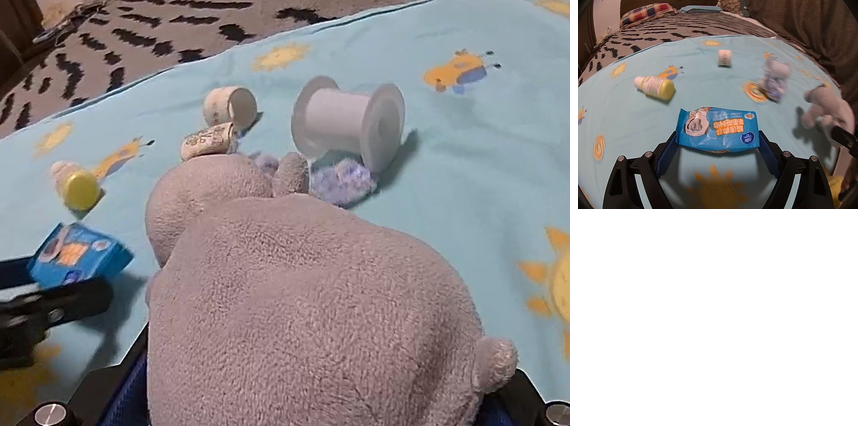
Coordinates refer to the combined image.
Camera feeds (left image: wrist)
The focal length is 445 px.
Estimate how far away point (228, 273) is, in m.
0.09
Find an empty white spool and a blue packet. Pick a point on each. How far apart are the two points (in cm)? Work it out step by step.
Empty white spool: at (350, 121), depth ≈ 21.7 cm
Blue packet: at (80, 257), depth ≈ 22.5 cm
Gap in the image plane ≈ 16.4 cm
Depth gap = 22.5 − 21.7 = 0.8 cm
Distance = √(gap in the image plane² + depth gap²) = √(16.4² + 0.8²) = 16.4 cm
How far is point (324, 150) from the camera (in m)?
0.24
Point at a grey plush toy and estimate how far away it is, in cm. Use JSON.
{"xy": [303, 354], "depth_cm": 7.2}
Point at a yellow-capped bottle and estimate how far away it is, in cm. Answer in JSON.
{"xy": [80, 185], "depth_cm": 30.7}
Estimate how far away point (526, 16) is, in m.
0.34
